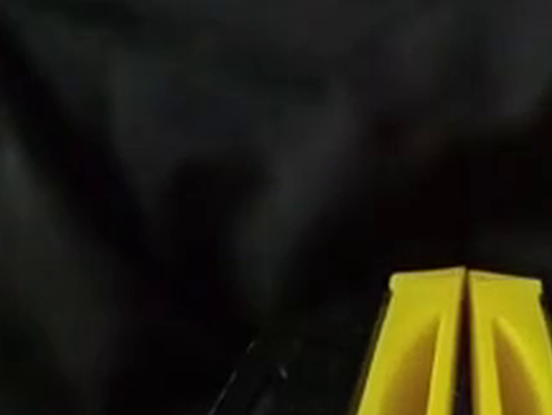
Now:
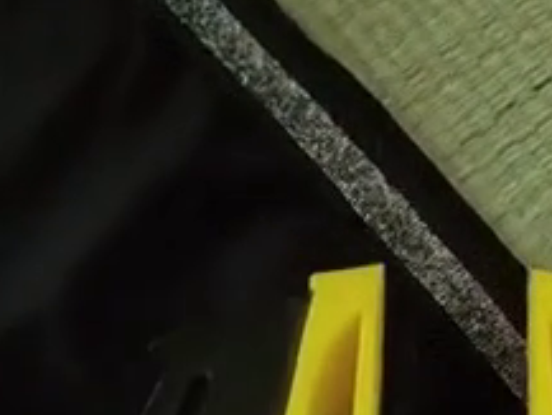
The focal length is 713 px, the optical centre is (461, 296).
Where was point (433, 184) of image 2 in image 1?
out of view
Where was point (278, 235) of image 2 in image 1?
out of view
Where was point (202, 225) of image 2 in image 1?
out of view
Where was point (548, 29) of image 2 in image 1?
out of view
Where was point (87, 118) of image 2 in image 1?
out of view
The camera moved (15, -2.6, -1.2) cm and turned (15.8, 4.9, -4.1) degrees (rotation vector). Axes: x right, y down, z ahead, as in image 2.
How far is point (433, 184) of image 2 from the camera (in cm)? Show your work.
In image 1: out of view, so can't triangulate
Estimated depth ≈ 20.7 cm
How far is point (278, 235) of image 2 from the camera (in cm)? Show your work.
In image 1: out of view, so can't triangulate
Estimated depth ≈ 20.3 cm
